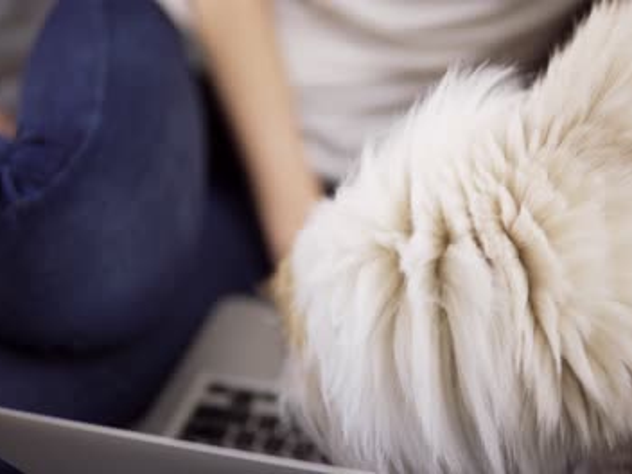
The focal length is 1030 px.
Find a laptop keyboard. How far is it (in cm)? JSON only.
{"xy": [246, 424], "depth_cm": 78.8}
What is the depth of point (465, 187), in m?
0.558
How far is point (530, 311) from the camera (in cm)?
54.4
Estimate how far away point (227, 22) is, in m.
0.854
